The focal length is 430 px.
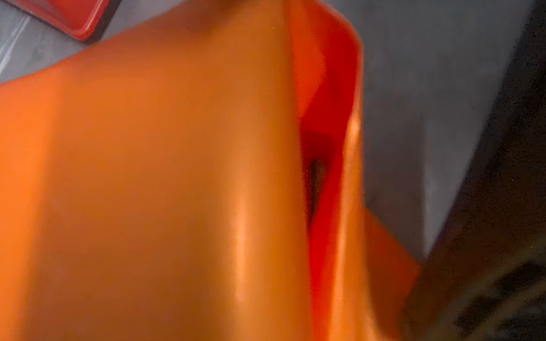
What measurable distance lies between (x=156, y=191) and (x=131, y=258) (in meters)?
0.013

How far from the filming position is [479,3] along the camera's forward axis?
14.7 centimetres

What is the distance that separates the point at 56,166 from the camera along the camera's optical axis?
88 millimetres

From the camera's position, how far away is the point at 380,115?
14.6 centimetres

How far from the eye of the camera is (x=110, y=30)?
7.36 inches

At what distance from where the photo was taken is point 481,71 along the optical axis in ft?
0.466

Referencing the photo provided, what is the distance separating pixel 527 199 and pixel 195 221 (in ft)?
0.163

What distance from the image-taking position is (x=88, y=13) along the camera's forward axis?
0.566ft

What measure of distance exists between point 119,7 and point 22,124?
0.367 ft

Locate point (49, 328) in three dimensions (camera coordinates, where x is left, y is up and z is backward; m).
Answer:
(0.045, -0.031, -0.080)

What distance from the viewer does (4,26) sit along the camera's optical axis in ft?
0.688

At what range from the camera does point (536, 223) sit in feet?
0.259

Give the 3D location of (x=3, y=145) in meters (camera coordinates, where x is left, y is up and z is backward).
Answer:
(0.065, 0.006, -0.093)

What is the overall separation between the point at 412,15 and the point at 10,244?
0.424 ft

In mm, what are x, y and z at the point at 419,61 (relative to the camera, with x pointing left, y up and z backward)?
(-38, 29, -147)

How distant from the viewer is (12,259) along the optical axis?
8.5 centimetres

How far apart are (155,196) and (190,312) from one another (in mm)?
21
